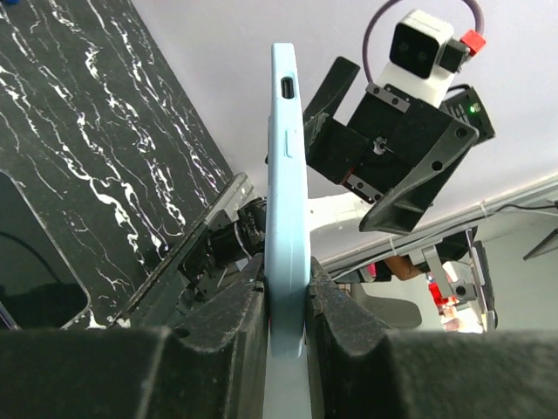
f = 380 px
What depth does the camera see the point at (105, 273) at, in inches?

16.1 inches.

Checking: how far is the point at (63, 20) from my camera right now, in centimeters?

51.8 centimeters.

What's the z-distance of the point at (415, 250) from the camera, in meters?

0.850 meters.

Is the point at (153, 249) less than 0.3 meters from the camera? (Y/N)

N.

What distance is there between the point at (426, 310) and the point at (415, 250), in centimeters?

257.7 centimeters.

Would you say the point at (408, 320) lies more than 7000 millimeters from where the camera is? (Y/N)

N.

